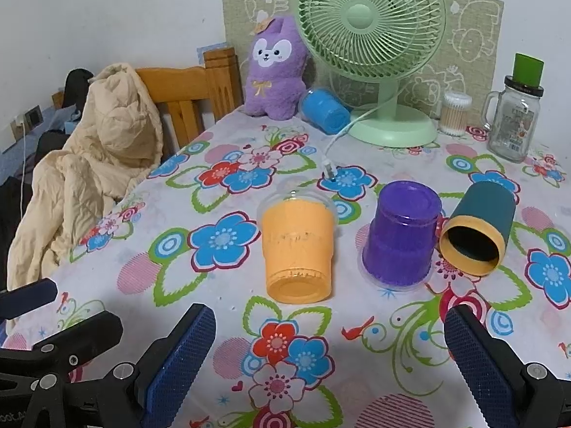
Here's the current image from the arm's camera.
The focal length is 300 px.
<question>If the wrist camera were rolled a full turn about its viewing axis before the shot, which side of the beige coat at pixel (x=102, y=164) would the cotton swab jar at pixel (x=456, y=113) appear on, right or left?</question>
<answer>right</answer>
<question>Scanning upward from the bottom edge of the image, which of the purple cup at pixel (x=403, y=235) or the green desk fan at pixel (x=376, y=37) do you hit first?</question>
<answer>the purple cup</answer>
<question>If this photo were rotated 360 degrees, which side would the green desk fan at pixel (x=376, y=37) be on, left or right?</question>
<answer>right</answer>
<question>Does `assert z(the purple cup at pixel (x=403, y=235)) >= z(the cotton swab jar at pixel (x=456, y=113))` pass, with z the distance along the camera's optical axis?</question>
<answer>no</answer>
<question>If image x increased to the left instead, would the x of the orange cup at pixel (x=297, y=249) minus the x of the cotton swab jar at pixel (x=456, y=113) be positive or negative?</question>
<answer>positive</answer>
<question>If the purple cup at pixel (x=403, y=235) and the blue cup at pixel (x=327, y=110) were lined up directly in front of the lens without changing how far each is from it, which would stay fully visible, the purple cup at pixel (x=403, y=235) or the blue cup at pixel (x=327, y=110)?</question>
<answer>the purple cup</answer>
